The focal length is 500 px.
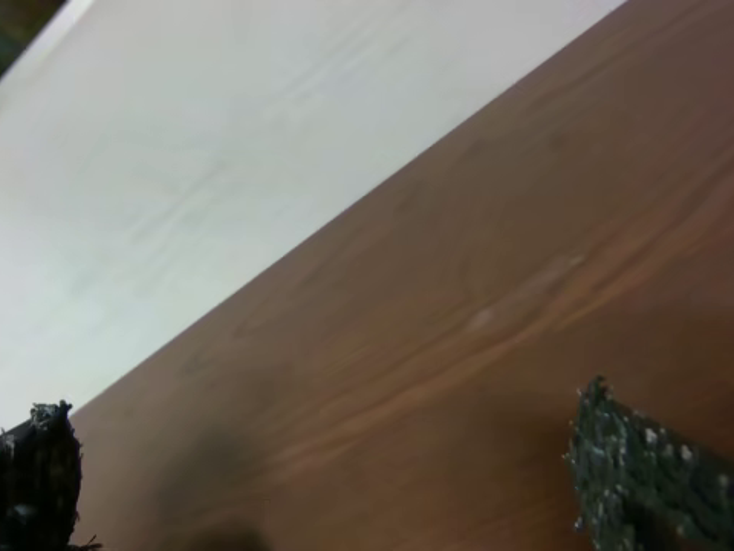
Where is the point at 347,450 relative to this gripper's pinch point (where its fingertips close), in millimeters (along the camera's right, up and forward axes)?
(-4, -86, 248)

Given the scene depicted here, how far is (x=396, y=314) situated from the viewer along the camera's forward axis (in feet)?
1.36

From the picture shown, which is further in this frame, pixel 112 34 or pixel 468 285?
pixel 112 34

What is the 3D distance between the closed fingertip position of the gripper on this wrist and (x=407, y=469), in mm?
226

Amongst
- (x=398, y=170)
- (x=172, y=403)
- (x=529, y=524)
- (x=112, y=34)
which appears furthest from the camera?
(x=398, y=170)

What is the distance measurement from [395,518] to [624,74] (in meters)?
0.41

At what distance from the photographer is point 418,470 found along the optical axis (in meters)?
0.30

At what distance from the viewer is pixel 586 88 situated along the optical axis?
477 millimetres

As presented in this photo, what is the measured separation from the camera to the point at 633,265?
307 millimetres

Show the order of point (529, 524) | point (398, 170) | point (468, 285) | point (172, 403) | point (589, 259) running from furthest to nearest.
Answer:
point (398, 170)
point (172, 403)
point (468, 285)
point (589, 259)
point (529, 524)

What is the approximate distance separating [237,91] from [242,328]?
10.72 inches

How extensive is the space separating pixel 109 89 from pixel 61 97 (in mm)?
55

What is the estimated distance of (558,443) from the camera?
259 mm

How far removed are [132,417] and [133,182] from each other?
295 mm

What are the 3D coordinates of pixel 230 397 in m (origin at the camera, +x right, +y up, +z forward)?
(-0.138, -0.122, 0.489)

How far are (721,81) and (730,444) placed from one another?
0.902 feet

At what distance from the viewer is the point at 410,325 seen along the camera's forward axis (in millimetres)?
395

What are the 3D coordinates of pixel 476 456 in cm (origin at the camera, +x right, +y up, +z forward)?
(5.9, -10.0, 28.1)

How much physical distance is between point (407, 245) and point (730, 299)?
264 millimetres

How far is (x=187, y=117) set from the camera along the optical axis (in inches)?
21.55

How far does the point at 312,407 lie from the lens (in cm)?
39.8

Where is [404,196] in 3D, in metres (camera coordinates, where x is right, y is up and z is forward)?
(0.040, 0.087, 0.556)

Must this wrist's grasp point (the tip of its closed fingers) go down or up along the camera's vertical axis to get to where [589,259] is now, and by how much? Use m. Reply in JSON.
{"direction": "up", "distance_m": 0.045}

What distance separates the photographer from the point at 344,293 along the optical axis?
1.610ft

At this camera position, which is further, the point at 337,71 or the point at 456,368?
the point at 337,71

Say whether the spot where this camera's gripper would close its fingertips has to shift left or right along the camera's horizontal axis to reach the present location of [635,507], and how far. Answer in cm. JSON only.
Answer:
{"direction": "right", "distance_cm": 5.0}

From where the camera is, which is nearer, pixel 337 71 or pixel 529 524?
pixel 529 524
